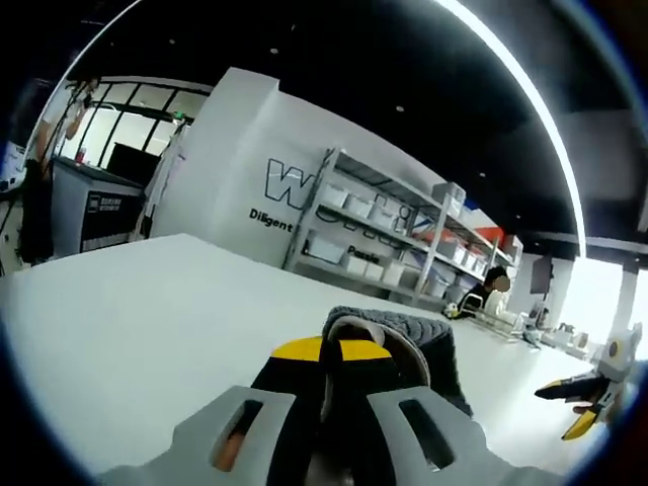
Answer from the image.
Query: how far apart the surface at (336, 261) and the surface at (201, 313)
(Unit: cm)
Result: about 215.0 cm
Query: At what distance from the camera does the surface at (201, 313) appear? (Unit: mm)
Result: about 292 mm
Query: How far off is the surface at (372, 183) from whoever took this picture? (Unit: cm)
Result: about 269.4 cm
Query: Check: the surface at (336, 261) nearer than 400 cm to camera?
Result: yep
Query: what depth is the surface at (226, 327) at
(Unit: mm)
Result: about 289 mm
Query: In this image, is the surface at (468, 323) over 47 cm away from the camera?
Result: yep
